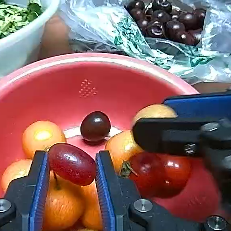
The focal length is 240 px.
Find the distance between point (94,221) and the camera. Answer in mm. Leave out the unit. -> 150
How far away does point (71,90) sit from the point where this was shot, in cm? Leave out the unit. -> 21.5
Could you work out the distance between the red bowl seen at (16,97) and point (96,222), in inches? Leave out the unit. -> 4.5
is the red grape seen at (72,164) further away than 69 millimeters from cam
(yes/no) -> Yes.
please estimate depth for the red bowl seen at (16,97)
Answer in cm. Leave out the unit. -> 18.4
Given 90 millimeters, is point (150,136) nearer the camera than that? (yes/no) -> No.
